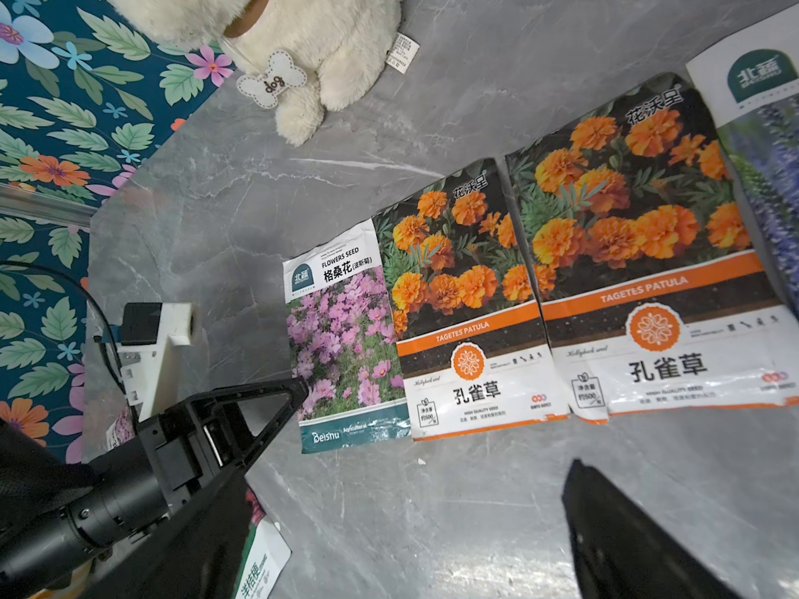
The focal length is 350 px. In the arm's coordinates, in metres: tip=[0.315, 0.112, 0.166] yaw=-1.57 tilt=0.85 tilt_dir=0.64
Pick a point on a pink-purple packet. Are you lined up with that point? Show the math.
Pink-purple packet: pixel (342, 328)
Going straight down, the gripper lands at: (535, 414)
Error right in the picture: about -0.161 m
Error up in the picture: about 0.055 m
Picture right, in the arm's axes = (cos(yaw), sin(yaw)) = (cos(-1.57), sin(-1.57)) = (0.001, -1.000)
Picture up, in the arm's axes = (-sin(yaw), cos(yaw)) = (1.000, 0.001)
Move = error right * picture right + error up * picture up = -0.161 * (0.001, -1.000) + 0.055 * (1.000, 0.001) = (0.055, 0.161) m
New position = tip + move = (0.315, 0.112) + (0.055, 0.161) = (0.370, 0.273) m
Distance to move = sqrt(0.055^2 + 0.161^2) = 0.170 m
Lined up (within 0.02 m)? 0.170 >= 0.02, so no
